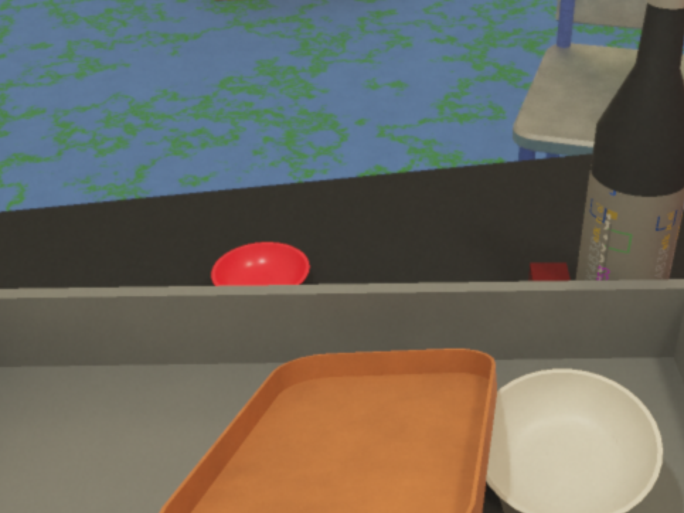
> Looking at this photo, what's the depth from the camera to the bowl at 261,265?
84.0 cm
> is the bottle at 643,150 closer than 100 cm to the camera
yes
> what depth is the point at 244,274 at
83.3 cm
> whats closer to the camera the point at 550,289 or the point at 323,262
the point at 550,289
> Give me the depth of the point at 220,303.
69.7 cm
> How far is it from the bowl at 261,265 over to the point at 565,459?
38.2 cm
